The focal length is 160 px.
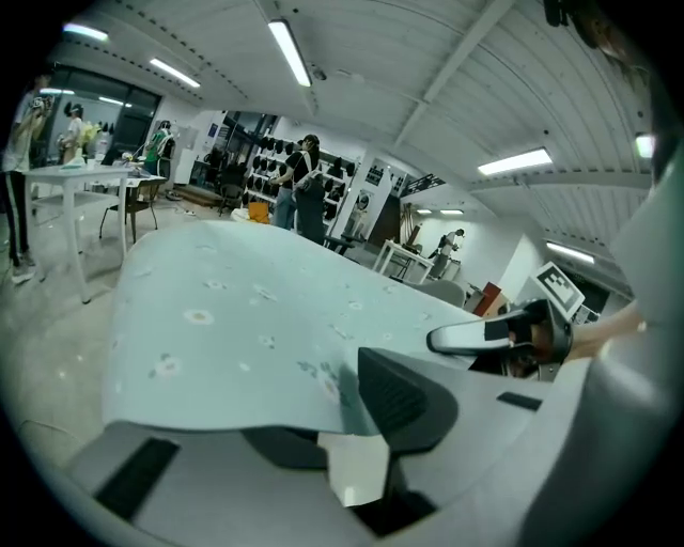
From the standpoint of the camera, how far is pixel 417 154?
9.549ft

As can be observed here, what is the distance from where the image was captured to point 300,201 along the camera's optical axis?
1204 millimetres

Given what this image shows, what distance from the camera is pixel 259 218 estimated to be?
268.7cm

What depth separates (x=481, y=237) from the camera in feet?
12.050

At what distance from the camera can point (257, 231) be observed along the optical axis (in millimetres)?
504

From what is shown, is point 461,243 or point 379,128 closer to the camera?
point 379,128

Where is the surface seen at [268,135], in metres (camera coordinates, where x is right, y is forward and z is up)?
(-1.470, 2.439, 2.695)

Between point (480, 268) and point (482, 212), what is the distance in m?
1.837

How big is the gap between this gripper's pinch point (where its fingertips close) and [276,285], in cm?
20.3

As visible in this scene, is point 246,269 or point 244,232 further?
point 244,232

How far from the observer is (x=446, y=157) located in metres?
2.608

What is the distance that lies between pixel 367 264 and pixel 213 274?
3.506 meters

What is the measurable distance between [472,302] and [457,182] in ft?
9.434

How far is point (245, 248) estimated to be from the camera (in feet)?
1.153

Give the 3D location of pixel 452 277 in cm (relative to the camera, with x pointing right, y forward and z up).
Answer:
(326.9, 427.5, -17.7)

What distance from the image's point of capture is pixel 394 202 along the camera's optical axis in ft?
17.508

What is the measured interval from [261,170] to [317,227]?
2518 millimetres

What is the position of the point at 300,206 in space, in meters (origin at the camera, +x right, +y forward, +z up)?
(-0.339, 1.213, 0.518)

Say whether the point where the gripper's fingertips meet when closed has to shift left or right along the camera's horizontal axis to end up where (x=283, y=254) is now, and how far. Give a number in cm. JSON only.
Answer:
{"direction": "left", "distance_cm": 16.5}

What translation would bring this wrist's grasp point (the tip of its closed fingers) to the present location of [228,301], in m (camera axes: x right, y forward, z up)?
(-0.162, 0.077, 0.012)

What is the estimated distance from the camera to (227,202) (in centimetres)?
318.4

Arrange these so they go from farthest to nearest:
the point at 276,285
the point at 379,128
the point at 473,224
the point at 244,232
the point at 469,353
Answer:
1. the point at 473,224
2. the point at 379,128
3. the point at 244,232
4. the point at 276,285
5. the point at 469,353

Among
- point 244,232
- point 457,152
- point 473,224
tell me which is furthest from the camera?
point 473,224

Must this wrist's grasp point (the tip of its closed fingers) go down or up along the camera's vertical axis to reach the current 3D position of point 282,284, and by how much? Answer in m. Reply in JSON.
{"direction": "up", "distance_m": 0.029}

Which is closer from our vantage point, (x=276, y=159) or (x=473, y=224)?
(x=276, y=159)

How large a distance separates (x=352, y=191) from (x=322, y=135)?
18.127 feet

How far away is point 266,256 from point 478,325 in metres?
0.397
